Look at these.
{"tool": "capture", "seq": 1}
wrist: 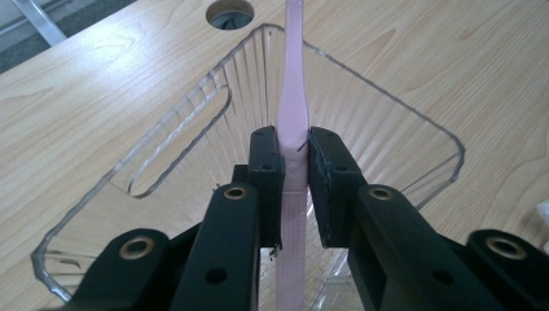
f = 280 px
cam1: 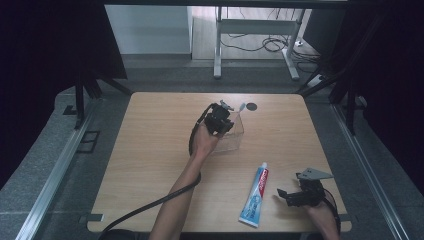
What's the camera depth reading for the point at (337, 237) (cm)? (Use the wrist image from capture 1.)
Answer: 8.5 cm
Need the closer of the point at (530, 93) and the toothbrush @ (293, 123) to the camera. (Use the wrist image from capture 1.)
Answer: the toothbrush @ (293, 123)
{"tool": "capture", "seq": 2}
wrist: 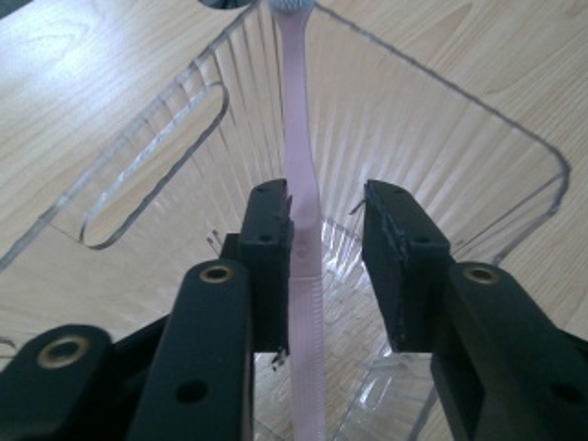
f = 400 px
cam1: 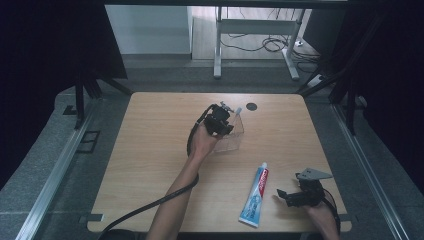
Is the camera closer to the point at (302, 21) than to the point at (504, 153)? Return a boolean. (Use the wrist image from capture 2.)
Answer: true
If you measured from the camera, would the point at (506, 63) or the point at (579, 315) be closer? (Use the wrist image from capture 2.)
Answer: the point at (579, 315)
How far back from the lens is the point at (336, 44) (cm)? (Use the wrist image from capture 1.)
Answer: 26.4 cm
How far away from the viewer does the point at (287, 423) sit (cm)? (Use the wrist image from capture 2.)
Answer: 16.7 cm
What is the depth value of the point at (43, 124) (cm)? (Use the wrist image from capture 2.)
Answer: 23.1 cm
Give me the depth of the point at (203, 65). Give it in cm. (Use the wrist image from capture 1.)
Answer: 25.2 cm
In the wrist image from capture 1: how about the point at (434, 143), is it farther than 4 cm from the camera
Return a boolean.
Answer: true
